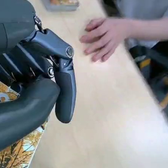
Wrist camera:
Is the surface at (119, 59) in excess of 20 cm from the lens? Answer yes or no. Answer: yes
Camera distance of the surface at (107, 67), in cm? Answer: 38.5 cm
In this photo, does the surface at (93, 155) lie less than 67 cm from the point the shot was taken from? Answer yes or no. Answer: yes
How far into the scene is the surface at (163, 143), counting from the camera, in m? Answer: 0.403 m
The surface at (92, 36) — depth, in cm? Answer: 36.8 cm
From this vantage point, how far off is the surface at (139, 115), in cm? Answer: 38.6 cm
